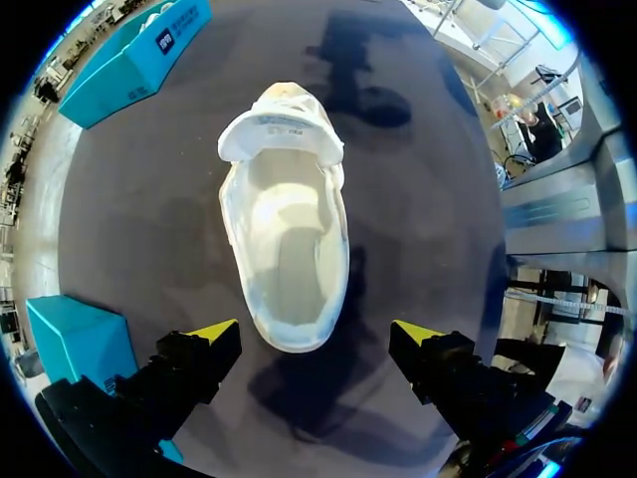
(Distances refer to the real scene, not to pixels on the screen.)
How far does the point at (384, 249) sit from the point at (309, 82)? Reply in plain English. Approximately 10.8 in.
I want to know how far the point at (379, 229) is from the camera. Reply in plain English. About 9.8 in.
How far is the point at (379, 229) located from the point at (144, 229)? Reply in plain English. Approximately 12.7 in.
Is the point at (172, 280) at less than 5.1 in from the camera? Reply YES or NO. NO
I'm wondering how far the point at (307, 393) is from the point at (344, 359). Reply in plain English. About 2.9 in apart.
